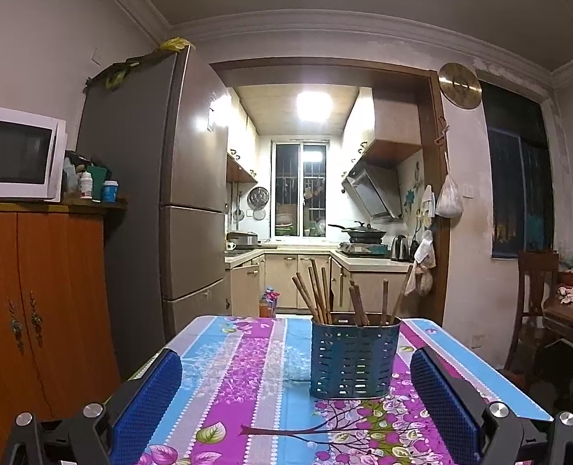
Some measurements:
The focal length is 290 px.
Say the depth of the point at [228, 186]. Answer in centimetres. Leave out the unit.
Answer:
366
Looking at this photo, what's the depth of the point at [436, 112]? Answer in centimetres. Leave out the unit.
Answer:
155
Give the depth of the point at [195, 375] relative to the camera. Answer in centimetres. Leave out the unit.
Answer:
50
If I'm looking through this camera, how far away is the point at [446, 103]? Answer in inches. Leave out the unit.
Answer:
61
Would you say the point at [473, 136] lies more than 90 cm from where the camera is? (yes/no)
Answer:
Yes.
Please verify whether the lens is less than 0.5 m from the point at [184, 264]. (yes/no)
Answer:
No.
